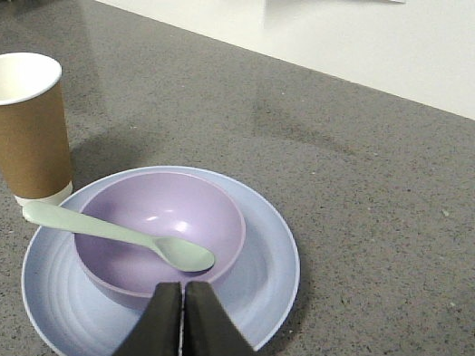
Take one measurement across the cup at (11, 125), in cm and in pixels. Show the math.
Physical size: about 14.4 cm
Edges: (4, 54), (20, 204)
Size in the image = sqrt((20 - 4)^2 + (204 - 54)^2) = 151 px
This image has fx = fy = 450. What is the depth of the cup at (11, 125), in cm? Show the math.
Depth = focal length * physical size / size in the image = 450 * 14.4 / 151 = 42.9 cm
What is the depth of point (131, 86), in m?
0.647
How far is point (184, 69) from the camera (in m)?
0.682
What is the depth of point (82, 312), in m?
0.360
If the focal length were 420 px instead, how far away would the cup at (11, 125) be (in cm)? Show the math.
Depth = focal length * physical size / size in the image = 420 * 14.4 / 151 = 40.1 cm
